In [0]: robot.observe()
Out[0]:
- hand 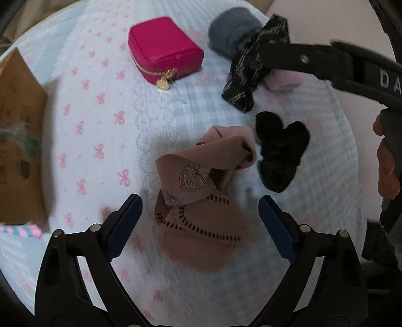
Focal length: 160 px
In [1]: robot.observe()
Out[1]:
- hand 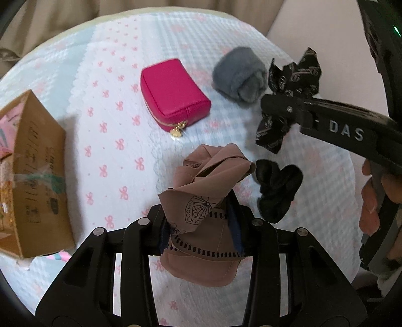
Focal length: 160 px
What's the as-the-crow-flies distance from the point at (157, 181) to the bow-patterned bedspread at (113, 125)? 0.081 m.
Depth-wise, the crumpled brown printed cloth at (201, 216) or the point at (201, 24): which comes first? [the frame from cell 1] The crumpled brown printed cloth at (201, 216).
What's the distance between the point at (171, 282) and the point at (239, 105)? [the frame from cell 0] 0.168 m.
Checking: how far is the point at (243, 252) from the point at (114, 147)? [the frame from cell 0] 0.137 m.
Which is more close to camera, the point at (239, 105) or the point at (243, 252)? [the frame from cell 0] The point at (243, 252).
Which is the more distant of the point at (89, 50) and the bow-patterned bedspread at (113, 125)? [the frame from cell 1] The point at (89, 50).
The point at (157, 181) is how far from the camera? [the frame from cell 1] 0.140 m.
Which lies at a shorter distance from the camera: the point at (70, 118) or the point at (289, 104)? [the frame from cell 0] The point at (70, 118).
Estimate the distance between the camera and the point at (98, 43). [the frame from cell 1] 0.200 m.
